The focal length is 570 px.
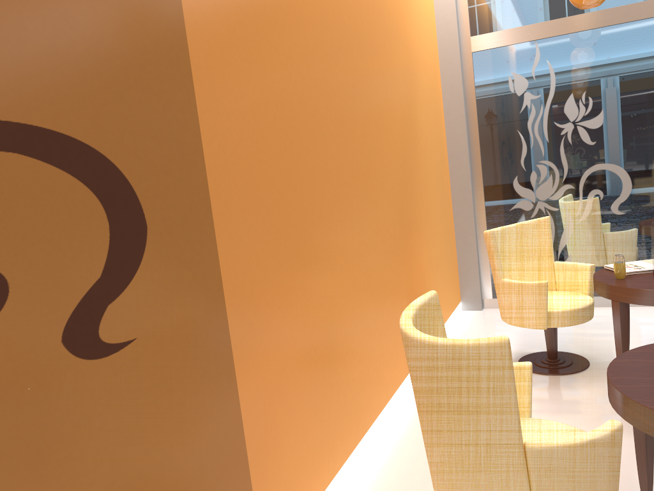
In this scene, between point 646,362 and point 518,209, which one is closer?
point 646,362

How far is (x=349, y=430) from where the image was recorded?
9.53ft

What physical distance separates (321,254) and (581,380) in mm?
2139

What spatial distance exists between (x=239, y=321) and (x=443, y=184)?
3639 millimetres

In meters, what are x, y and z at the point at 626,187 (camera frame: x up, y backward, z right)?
(0.52, -5.05, 2.67)

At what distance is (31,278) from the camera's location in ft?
4.20

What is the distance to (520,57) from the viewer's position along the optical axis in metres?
5.22

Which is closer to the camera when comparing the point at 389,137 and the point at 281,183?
the point at 281,183

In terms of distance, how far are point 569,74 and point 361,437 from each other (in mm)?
3835

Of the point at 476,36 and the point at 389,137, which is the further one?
the point at 476,36

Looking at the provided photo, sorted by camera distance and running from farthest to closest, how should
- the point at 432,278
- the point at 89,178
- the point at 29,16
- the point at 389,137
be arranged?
the point at 432,278
the point at 389,137
the point at 89,178
the point at 29,16

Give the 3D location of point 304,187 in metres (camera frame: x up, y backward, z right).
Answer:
(0.27, -2.59, -0.10)

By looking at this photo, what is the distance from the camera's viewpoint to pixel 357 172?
323cm

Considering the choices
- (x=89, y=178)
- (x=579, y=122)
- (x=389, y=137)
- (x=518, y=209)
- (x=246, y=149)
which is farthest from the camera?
(x=518, y=209)

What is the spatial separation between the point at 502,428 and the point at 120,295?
45.4 inches

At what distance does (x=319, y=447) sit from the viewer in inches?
101

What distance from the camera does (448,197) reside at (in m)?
5.46

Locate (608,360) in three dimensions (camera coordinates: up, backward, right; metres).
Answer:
(-0.81, -3.99, 1.98)

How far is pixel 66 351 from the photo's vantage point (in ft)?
4.44

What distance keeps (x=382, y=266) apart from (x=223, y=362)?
176cm

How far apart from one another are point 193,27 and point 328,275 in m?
1.32

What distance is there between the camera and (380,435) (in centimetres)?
329

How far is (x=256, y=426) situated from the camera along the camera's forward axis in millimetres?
2101
